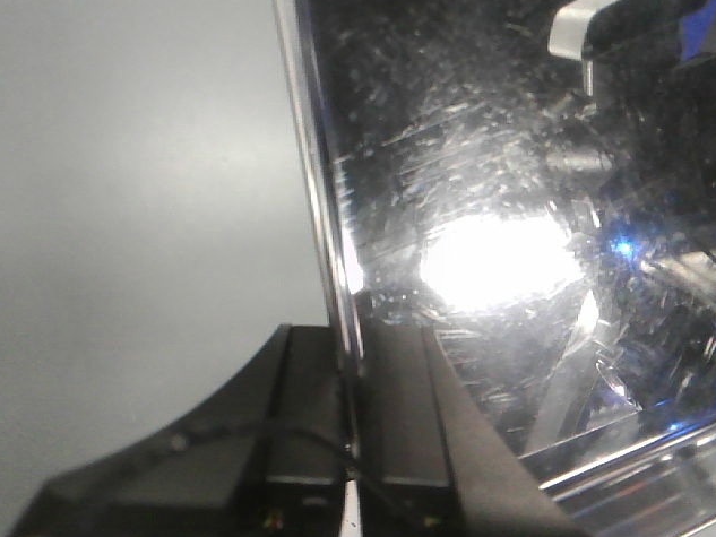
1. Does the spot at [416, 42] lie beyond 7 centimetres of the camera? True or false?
True
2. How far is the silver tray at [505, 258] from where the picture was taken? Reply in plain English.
That's 17.3 centimetres.
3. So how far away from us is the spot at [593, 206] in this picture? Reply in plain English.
Maybe 17.7 centimetres.
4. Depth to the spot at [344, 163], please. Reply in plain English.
The spot at [344, 163] sits about 15.7 centimetres away.
